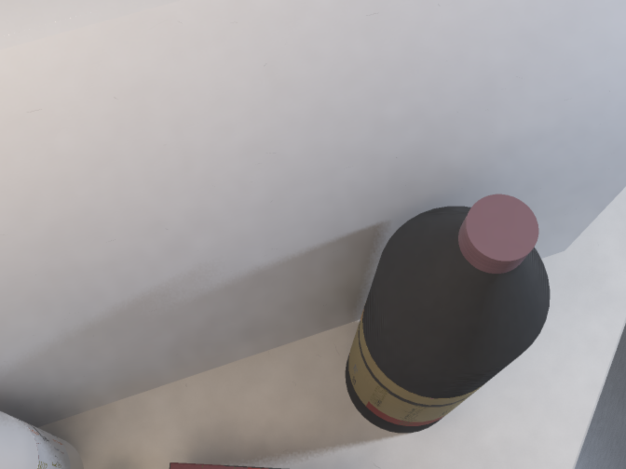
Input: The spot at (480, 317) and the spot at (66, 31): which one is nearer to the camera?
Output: The spot at (66, 31)
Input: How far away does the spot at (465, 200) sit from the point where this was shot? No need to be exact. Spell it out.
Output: Forty-five centimetres
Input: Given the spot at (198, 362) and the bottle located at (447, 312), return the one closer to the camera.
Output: The bottle located at (447, 312)
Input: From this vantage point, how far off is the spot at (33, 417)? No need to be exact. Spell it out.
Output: Fifty-six centimetres
